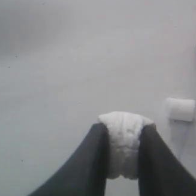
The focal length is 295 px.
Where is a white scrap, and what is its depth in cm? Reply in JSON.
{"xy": [124, 123], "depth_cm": 12.2}
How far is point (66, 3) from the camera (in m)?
0.335
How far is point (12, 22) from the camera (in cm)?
32.4
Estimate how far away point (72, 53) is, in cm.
32.1
